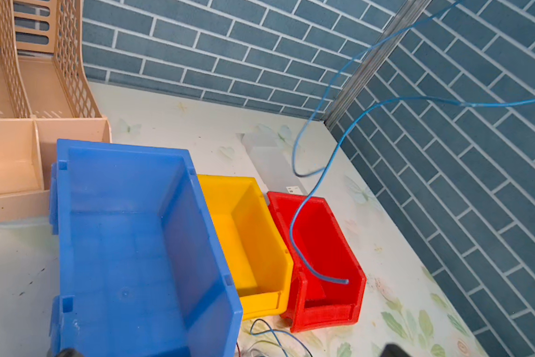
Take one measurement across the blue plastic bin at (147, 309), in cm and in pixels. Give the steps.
True size ≈ 13.8 cm
Edge pixels: (60, 281), (232, 281)
Size in the image = 232 - 60 = 172 px
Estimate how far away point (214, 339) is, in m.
0.28
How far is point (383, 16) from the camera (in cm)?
75.1
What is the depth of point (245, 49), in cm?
69.4
